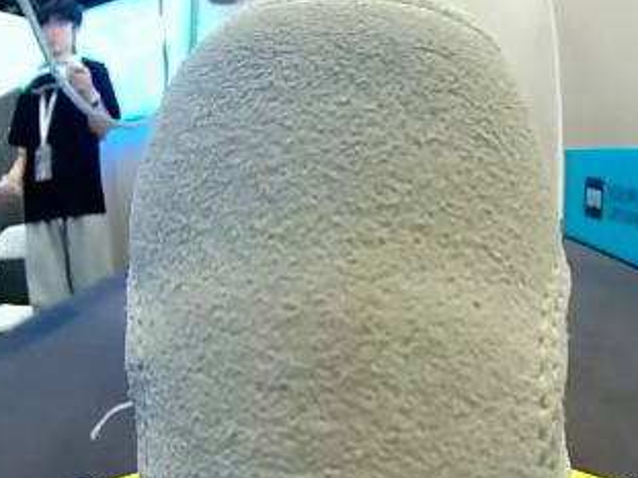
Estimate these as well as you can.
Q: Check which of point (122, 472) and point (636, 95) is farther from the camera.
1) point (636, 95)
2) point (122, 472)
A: 1
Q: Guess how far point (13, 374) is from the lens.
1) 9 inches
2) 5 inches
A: 1
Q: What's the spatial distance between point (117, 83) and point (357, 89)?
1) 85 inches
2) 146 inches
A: 1
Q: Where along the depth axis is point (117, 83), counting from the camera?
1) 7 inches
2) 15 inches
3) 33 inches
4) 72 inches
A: 4
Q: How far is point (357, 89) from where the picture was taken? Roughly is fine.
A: 2 inches
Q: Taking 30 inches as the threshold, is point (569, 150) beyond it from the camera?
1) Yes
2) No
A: 2
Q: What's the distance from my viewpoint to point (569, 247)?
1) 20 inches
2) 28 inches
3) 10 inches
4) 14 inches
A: 1
